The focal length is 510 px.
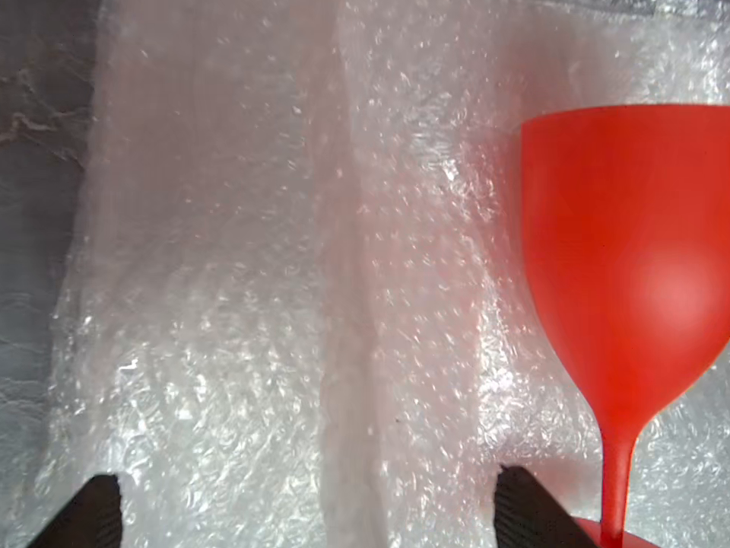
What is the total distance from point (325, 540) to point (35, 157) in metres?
0.167

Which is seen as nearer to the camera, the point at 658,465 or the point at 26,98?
the point at 26,98

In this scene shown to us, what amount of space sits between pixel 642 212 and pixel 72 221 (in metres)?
0.196

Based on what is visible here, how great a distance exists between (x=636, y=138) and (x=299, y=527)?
0.170m

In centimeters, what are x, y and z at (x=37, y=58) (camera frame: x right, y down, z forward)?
(-11.8, -7.2, 16.5)

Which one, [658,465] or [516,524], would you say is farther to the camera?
[658,465]

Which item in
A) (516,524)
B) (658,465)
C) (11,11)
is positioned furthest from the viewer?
(658,465)

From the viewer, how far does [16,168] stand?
16.6 cm

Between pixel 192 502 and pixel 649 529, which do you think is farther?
pixel 649 529

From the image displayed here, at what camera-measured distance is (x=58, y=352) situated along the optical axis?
0.584ft

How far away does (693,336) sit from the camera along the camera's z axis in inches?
7.32

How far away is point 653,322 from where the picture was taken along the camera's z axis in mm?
184

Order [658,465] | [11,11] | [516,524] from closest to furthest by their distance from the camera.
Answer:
[516,524], [11,11], [658,465]

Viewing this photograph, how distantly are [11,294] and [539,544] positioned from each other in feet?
0.575

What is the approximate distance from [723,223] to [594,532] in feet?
0.380

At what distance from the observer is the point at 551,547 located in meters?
0.083

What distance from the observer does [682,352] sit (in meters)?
0.188

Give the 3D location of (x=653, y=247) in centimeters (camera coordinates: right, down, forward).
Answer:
(9.2, -0.9, 17.7)

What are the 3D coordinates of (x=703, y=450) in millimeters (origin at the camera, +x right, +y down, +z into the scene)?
(169, 81, 293)

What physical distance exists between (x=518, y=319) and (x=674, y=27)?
0.153 m

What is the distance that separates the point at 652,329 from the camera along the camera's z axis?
0.606 feet

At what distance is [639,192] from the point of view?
175mm

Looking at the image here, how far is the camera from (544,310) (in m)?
0.204
